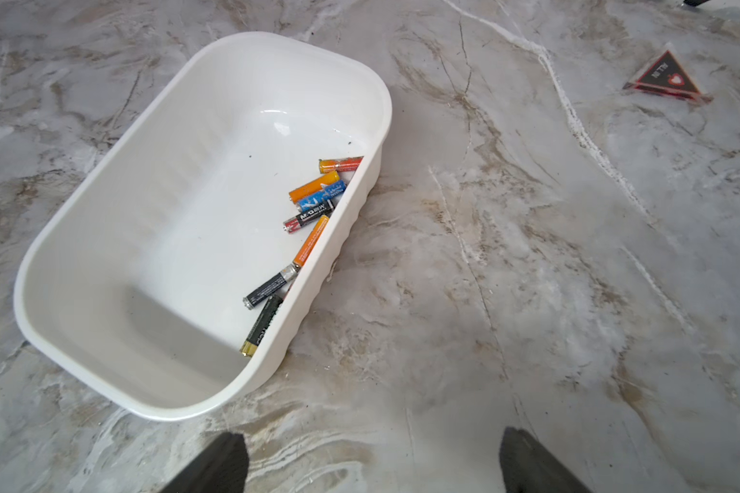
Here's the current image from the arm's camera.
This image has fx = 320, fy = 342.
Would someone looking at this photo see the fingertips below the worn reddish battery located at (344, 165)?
yep
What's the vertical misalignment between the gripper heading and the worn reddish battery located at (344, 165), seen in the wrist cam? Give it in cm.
up: 3.5
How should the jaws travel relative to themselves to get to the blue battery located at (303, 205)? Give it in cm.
left: 6.0, up: 1.0, forward: 18.7
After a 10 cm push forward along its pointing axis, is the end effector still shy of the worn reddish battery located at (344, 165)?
yep
